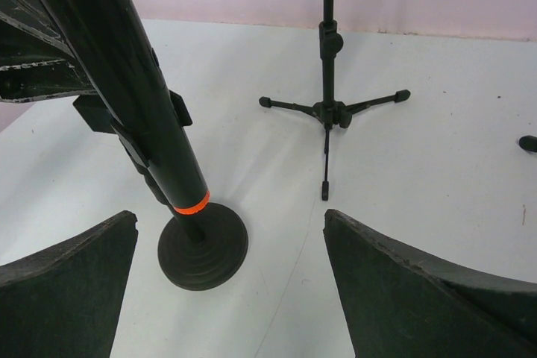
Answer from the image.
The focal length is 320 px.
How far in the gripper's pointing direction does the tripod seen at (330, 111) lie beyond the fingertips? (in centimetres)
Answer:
25.1 centimetres
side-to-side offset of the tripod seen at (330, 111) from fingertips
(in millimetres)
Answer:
Right 129 millimetres
